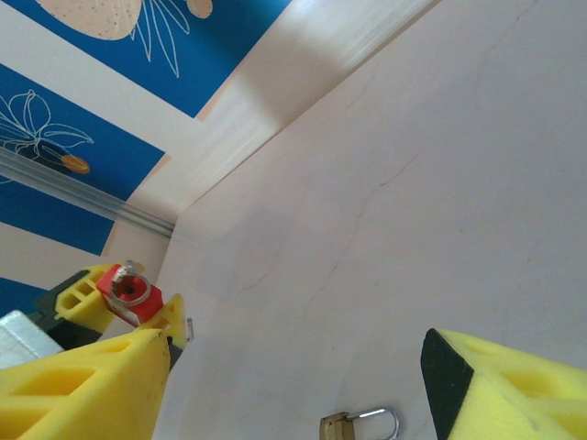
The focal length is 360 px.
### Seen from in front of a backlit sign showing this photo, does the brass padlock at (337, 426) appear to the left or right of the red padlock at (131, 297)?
right

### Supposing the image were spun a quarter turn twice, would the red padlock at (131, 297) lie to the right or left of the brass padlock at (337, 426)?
right

